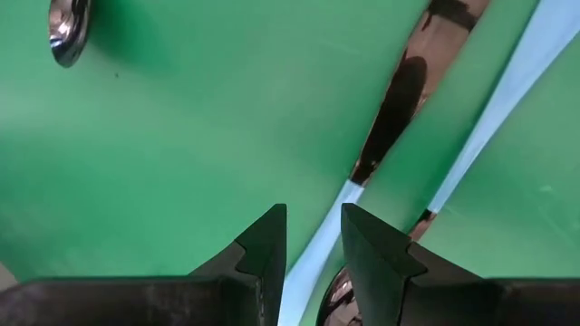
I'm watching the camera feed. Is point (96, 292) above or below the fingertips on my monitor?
below
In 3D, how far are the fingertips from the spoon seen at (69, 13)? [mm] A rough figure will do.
around 156 millimetres
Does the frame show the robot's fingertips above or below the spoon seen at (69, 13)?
below
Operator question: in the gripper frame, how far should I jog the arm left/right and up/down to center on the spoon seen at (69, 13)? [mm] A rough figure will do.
left by 120 millimetres, up by 77 millimetres
